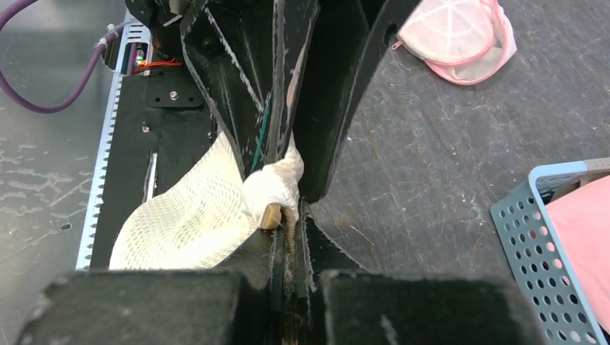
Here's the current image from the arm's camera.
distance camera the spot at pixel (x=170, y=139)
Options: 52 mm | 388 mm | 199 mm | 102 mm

388 mm

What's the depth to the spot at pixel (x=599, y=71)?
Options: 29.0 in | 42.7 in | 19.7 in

19.7 in

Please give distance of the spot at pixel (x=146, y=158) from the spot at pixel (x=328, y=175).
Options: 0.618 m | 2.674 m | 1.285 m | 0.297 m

0.297 m

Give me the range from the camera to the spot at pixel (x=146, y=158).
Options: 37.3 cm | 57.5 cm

37.3 cm

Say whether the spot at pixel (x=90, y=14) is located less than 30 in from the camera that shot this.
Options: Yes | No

Yes

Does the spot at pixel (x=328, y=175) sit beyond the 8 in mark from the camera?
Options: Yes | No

No

